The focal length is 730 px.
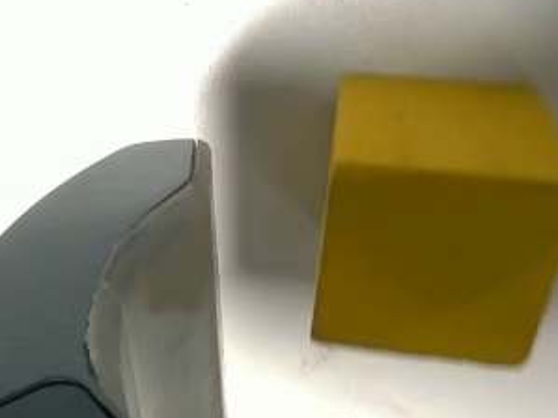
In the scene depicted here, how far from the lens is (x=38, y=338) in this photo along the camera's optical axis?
7.8 centimetres

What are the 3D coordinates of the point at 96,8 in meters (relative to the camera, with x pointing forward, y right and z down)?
(0.152, -0.039, -0.043)

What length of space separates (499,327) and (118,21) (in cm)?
9.7

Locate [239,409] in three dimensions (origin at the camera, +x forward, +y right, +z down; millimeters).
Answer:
(212, -12, 58)

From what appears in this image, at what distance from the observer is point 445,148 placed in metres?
0.129

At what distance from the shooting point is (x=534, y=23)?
0.146 metres

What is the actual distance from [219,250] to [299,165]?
32 mm

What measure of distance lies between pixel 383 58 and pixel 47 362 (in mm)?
101

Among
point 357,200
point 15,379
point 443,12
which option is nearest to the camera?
point 15,379

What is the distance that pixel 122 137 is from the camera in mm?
168

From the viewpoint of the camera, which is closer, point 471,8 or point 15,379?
point 15,379

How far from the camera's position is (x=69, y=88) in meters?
0.162

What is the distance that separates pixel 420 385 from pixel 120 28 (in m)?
0.120

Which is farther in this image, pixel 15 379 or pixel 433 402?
pixel 433 402

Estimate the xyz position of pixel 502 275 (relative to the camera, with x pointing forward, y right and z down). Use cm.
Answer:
(13.0, 3.8, 1.1)

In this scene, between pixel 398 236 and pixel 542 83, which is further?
pixel 542 83

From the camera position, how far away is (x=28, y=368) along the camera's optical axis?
7.4 cm

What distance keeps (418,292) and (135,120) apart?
0.246ft

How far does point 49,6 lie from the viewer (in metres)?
0.153

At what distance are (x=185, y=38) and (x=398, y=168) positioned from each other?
0.058 m

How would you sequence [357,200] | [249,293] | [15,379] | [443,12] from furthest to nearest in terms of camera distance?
[249,293] → [443,12] → [357,200] → [15,379]

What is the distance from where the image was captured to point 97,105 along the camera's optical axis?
0.538ft

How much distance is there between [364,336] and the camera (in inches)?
5.52
